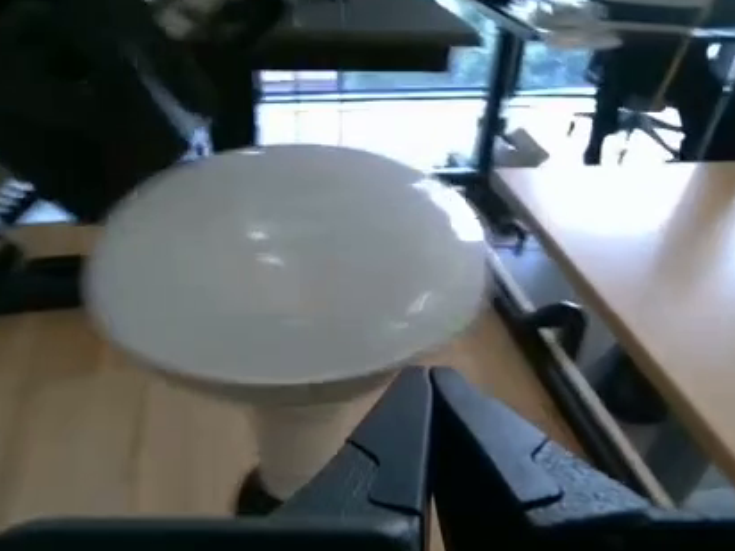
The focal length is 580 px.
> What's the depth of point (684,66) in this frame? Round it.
Estimated at 88 inches.
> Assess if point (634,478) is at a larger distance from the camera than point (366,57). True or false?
False.
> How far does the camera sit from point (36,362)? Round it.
Depth: 21 inches.
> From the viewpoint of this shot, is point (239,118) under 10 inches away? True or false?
False.
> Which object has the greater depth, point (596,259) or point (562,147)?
Point (562,147), by depth.
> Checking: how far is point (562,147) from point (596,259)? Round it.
About 87 inches apart.
